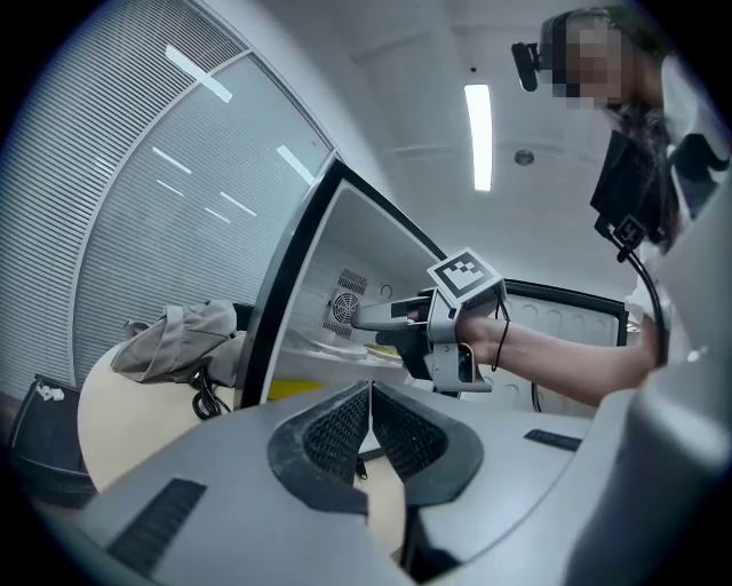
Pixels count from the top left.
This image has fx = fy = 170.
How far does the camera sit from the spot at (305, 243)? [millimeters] 186mm.
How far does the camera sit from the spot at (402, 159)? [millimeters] 2118mm.
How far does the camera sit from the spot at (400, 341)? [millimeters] 227mm.
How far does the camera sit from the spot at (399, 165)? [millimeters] 2210mm.
